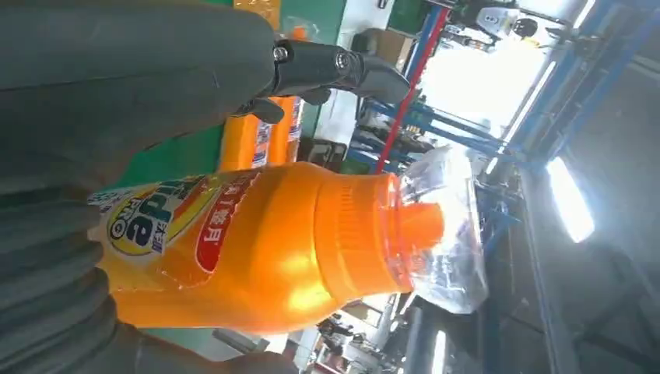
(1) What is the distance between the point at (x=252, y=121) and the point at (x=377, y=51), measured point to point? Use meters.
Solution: 0.716 m.
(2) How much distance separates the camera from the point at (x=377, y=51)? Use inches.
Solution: 41.3 in.
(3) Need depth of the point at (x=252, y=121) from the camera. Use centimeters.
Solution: 47.3 cm.
